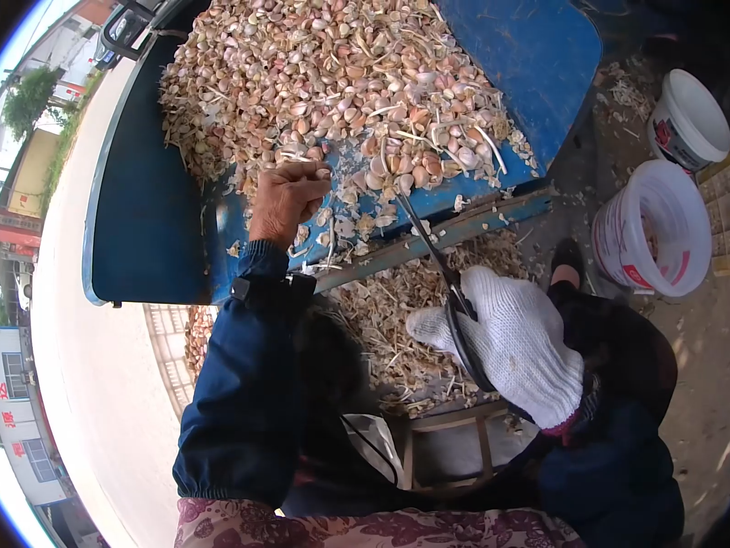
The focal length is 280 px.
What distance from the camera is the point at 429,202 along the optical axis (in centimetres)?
36.0

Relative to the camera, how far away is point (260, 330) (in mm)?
276

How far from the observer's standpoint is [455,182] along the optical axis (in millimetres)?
349

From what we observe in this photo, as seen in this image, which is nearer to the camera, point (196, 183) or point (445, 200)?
point (445, 200)

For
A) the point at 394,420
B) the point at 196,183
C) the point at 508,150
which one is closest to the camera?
the point at 508,150

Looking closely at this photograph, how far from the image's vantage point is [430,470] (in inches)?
26.53

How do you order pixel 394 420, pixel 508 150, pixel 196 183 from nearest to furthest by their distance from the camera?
pixel 508 150 < pixel 196 183 < pixel 394 420

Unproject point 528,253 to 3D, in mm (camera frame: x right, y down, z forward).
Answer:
(423, -55, 638)

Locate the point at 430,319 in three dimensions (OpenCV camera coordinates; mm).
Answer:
(44, 30, 182)

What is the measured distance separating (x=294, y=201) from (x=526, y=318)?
0.252 metres

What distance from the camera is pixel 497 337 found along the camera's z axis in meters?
0.167

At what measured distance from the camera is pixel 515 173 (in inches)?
12.62

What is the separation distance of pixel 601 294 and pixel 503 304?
66.0cm

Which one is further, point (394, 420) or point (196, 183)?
point (394, 420)

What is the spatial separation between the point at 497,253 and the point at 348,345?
474mm

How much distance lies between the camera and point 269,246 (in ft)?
0.932

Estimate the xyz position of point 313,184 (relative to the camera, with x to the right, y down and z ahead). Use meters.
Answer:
(-0.061, -0.105, 0.315)

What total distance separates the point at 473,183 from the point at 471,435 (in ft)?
2.216

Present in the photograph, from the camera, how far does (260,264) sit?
0.278 meters

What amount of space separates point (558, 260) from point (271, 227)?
0.662m

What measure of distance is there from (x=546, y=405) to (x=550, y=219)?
0.631 m

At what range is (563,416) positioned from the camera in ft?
0.444
